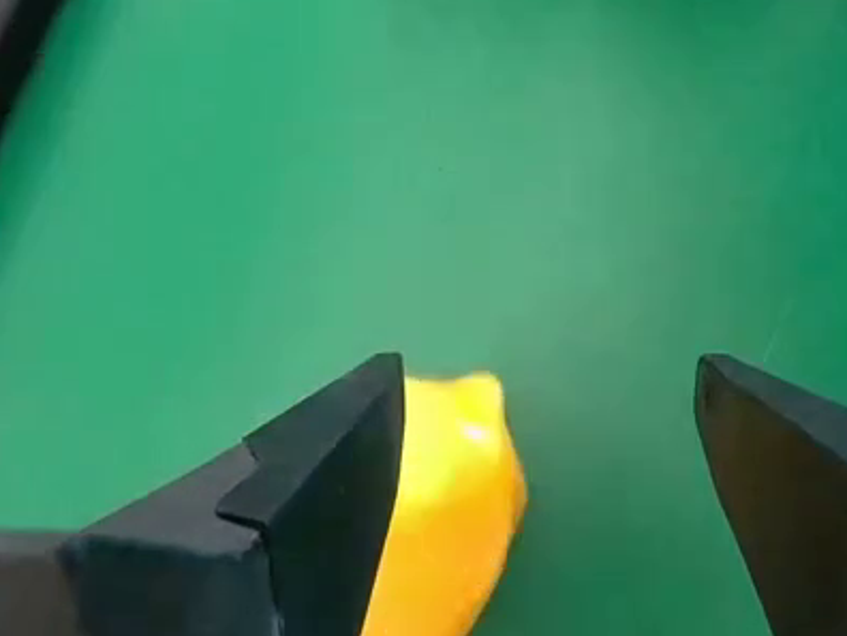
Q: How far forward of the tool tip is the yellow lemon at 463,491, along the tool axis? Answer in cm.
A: 2.0 cm.
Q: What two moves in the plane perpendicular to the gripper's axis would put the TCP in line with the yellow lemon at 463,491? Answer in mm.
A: Left by 17 mm, down by 33 mm.
